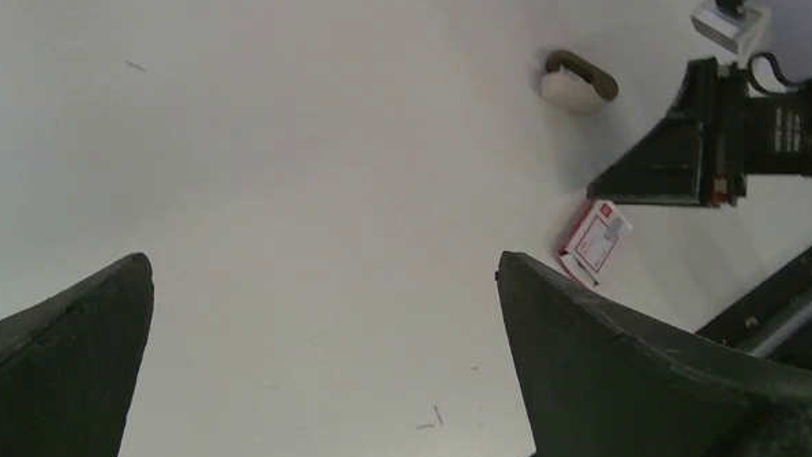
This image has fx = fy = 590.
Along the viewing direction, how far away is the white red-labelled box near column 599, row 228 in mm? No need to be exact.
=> 481
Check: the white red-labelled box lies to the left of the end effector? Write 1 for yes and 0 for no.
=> 0
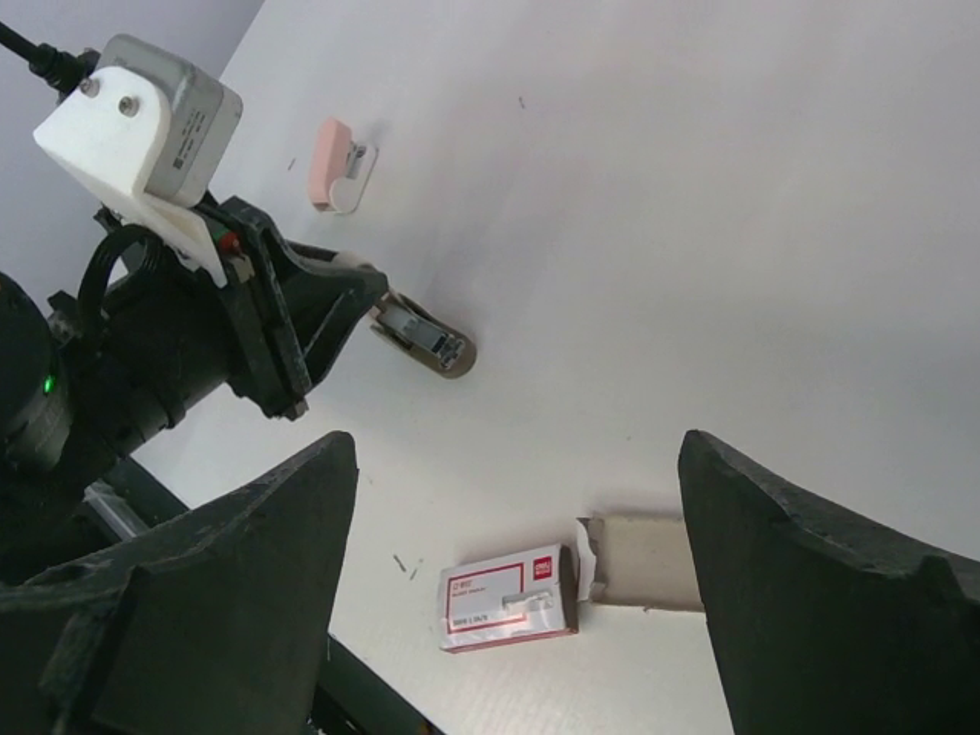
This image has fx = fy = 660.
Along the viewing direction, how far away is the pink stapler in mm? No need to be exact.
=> 484
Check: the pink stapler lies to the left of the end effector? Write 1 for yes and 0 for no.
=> 1
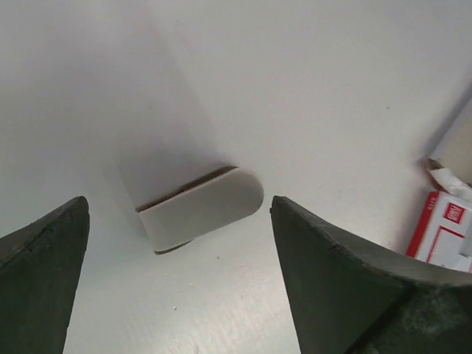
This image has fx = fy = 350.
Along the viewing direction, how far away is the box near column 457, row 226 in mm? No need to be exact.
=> 202
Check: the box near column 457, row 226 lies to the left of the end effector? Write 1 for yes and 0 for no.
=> 0
